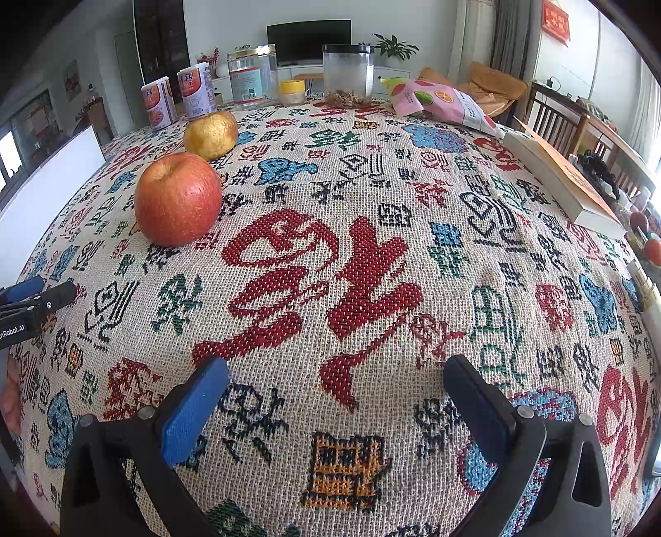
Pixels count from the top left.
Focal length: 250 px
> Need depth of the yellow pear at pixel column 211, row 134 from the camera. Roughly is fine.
About 209 mm from the camera.
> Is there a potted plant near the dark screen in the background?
Yes, there is.
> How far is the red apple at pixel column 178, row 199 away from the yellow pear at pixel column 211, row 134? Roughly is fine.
Straight line: 136 mm.
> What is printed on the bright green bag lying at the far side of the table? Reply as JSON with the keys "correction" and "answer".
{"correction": "The bag is mostly pink, not bright green.", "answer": "It has roundish green and red shapes on it, but any writing is too unclear to read."}
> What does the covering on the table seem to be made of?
Coarse woven fabric
